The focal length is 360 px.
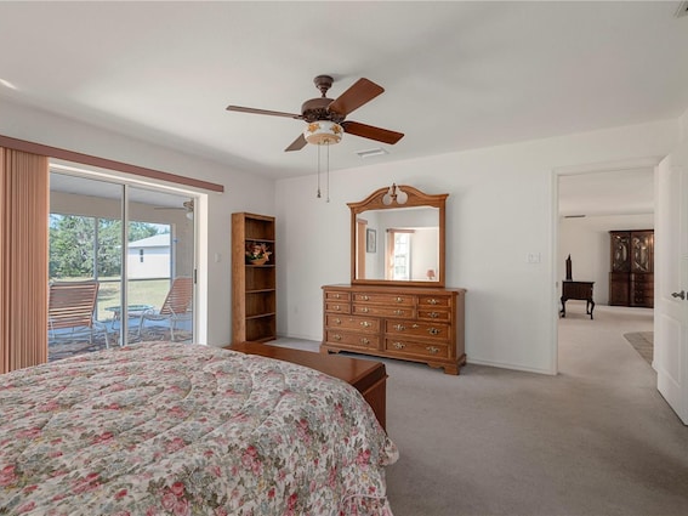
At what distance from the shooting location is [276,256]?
18.2ft

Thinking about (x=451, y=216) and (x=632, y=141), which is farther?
(x=451, y=216)

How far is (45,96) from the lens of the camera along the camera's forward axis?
2.70 m

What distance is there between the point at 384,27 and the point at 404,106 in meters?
1.03

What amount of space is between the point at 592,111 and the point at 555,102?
1.43ft

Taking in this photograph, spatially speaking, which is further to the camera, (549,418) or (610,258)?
(610,258)

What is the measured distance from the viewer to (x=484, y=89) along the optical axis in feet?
8.67

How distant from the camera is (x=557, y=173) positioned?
146 inches

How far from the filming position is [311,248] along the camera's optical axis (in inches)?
208

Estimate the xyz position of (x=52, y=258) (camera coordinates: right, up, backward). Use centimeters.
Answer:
(-260, 0, -320)

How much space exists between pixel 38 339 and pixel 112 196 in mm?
1528

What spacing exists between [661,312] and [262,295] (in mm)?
4519

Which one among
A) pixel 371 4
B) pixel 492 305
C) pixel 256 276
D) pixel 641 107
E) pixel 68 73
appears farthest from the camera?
pixel 256 276

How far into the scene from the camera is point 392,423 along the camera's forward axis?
2.62 meters

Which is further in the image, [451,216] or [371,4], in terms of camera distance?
[451,216]

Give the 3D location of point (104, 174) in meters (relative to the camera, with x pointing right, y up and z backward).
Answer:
(-2.30, 0.81, -3.46)

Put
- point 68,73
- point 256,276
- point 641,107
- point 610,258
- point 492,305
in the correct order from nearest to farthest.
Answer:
point 68,73 < point 641,107 < point 492,305 < point 256,276 < point 610,258

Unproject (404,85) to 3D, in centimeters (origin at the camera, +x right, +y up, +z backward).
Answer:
(43, 122, -258)

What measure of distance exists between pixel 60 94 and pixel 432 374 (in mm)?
3987

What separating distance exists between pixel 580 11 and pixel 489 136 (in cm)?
188

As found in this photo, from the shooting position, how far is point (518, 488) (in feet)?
6.19

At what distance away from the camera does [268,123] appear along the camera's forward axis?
128 inches

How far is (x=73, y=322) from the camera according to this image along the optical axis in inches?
134
